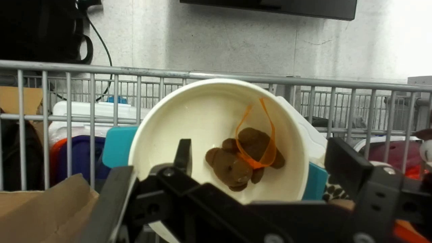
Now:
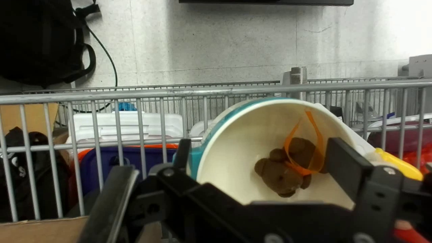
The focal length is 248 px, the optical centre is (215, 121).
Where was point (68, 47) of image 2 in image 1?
[65, 36]
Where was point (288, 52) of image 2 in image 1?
[286, 61]
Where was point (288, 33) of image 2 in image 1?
[287, 43]
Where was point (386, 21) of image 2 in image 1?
[387, 40]
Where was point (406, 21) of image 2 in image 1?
[408, 42]
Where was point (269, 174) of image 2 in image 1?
[218, 164]
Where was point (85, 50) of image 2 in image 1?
[84, 41]
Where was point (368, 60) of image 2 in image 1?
[366, 77]
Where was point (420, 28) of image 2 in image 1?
[421, 49]
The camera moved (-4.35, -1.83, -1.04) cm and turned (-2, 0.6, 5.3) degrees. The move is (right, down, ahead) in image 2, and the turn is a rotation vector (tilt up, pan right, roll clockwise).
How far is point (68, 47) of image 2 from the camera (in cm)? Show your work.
Same point in image 1: (65, 36)
Lens distortion: small
With the camera's turn undone = (65, 36) rotated by (2, -0.6, -5.3) degrees = (52, 40)
Shift in x = 52 - 68 = -16 px
Pixels from centre = 52 - 215 = -163 px
Depth = (focal length * move right - pixels from centre * move ahead) / shift = (248 * (-4.35) - (-163) * (-1.04)) / (-16) = (-1078.8 - 169.52) / (-16) = -1248.32 / (-16) = 78.0 cm
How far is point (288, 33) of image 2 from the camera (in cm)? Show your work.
Same point in image 1: (287, 43)
Lens distortion: small
With the camera's turn undone = (287, 43) rotated by (2, -0.6, -5.3) degrees = (277, 27)
Shift in x = 277 - 288 = -11 px
Pixels from centre = 277 - 215 = 62 px
Depth = (focal length * move right - pixels from centre * move ahead) / shift = (248 * (-4.35) - 62 * (-1.04)) / (-11) = (-1078.8 - (-64.48)) / (-11) = -1014.32 / (-11) = 92.2 cm
